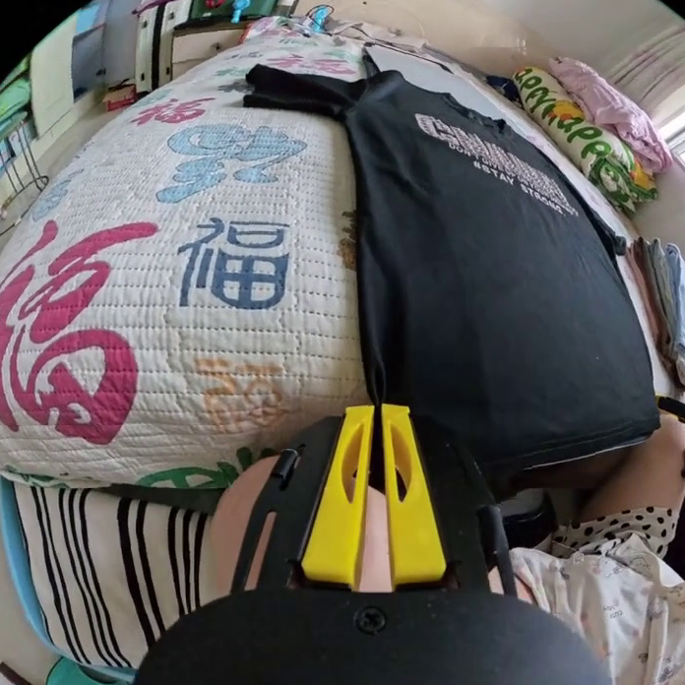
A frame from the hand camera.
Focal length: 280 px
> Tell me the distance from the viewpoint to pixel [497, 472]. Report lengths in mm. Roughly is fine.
264 mm
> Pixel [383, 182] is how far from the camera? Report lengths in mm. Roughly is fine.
410 mm
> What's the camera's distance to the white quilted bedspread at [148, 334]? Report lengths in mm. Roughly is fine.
244 mm
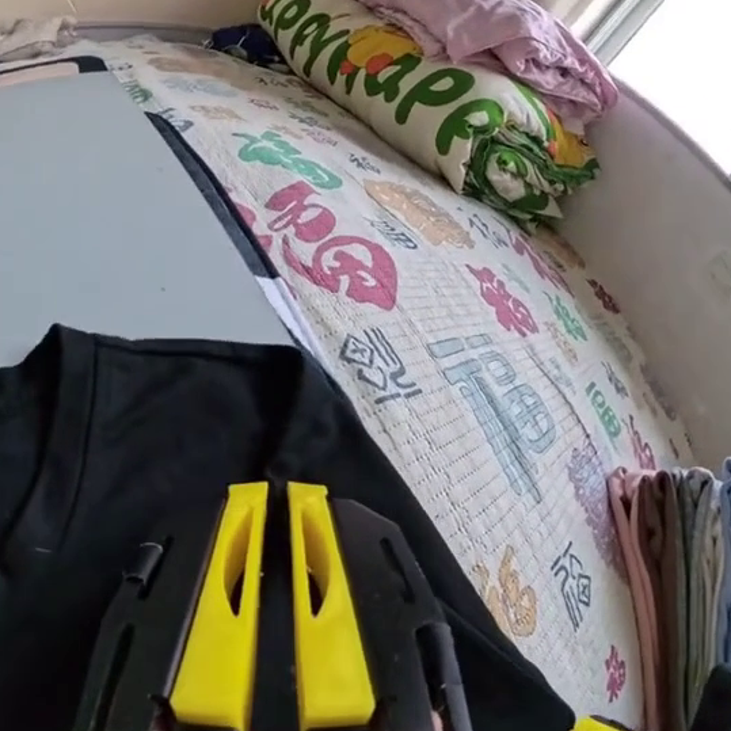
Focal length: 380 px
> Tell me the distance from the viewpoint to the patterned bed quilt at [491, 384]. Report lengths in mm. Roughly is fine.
575 mm
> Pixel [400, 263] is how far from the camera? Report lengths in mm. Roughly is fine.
662 mm
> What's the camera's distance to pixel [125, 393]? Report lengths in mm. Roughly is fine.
248 mm
